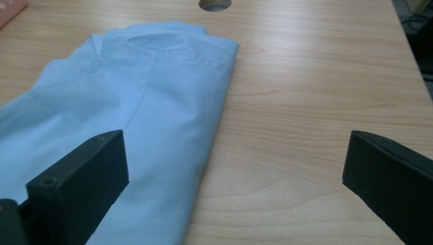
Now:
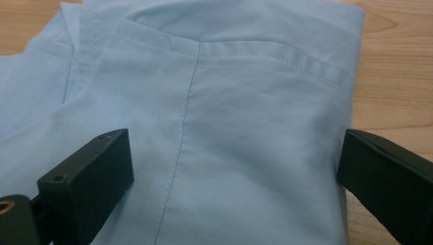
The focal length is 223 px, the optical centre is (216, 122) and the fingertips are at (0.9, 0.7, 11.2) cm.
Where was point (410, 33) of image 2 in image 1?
[269, 55]
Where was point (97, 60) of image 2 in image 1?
[108, 60]
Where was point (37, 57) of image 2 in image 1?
[76, 59]
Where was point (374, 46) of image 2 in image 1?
[251, 60]
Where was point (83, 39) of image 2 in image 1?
[102, 50]
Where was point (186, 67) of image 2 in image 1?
[150, 62]
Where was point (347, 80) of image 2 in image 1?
[223, 68]
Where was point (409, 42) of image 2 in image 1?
[267, 59]
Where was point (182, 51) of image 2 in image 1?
[149, 55]
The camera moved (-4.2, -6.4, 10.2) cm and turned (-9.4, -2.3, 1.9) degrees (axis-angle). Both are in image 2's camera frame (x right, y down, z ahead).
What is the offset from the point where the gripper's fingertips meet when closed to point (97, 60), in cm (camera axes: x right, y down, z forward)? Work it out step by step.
Match in image 1: (108, 60)
Lens distortion: small
Without the rotation = (108, 60) rotated by (9.4, 2.3, -1.9) degrees = (110, 24)
Parallax in y = 24 - 60 = -36 px
Pixels from centre = 24 - 122 = -98 px
Depth = (focal length · move down - pixels from centre · move ahead) / parallax = (223 · (-6.4) - (-98) · 10.2) / (-36) = (-1427.2 - (-999.6)) / (-36) = -427.6 / (-36) = 11.9 cm
Right of the camera = (x - centre x) · depth / focal length = (97 - 216) · 11.9 / 223 = -6.4 cm
Down from the camera = (y - centre y) · depth / focal length = (60 - 122) · 11.9 / 223 = -3.3 cm
Offset = (right, down, depth) - fingertips = (-6.4, -3.3, 11.9) - (0.9, 0.7, 11.2) = (-7.3, -4.0, 0.7) cm
Would the fingertips close on that exact spot? no
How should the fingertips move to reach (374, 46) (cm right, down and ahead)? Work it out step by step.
Match in image 1: (251, 60)
Lens distortion: small
Without the rotation = (251, 60) rotated by (9.4, 2.3, -1.9) degrees = (260, 16)
Parallax in x = 260 - 374 = -114 px
Pixels from centre = 260 - 216 = 44 px
Depth = (focal length · move right - pixels from centre · move ahead) / parallax = (223 · (-4.2) - 44 · 10.2) / (-114) = (-936.6 - 448.8) / (-114) = -1385.4 / (-114) = 12.2 cm
Right of the camera ≈ 8.8 cm
Down from the camera ≈ -4.2 cm
Offset = (right, down, depth) - fingertips = (8.8, -4.2, 12.2) - (0.9, 0.7, 11.2) = (7.9, -4.9, 1.0) cm
Would the fingertips close on that exact spot? no
